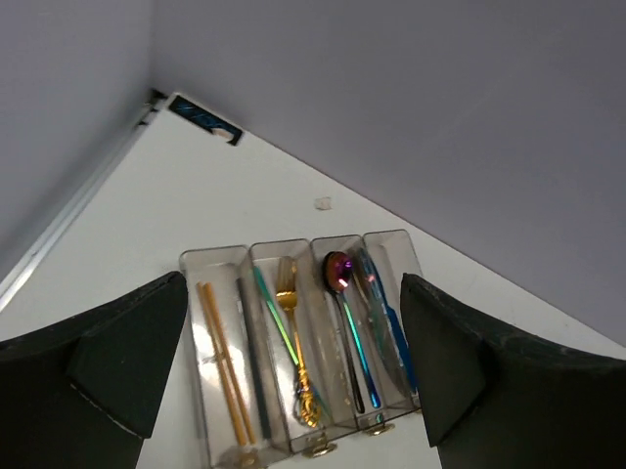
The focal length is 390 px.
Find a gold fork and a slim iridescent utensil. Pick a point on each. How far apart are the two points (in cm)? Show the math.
Gold fork: pixel (286, 285), depth ≈ 50.4 cm
Slim iridescent utensil: pixel (337, 264), depth ≈ 51.7 cm
Offset across the image ≈ 7.4 cm
Depth offset = 51.7 - 50.4 = 1.3 cm
Distance = √(offset across the image² + depth offset²) = √(7.4² + 1.3²) = 7.5 cm
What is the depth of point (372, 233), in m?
0.570
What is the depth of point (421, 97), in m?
0.442
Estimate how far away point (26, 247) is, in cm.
41.7
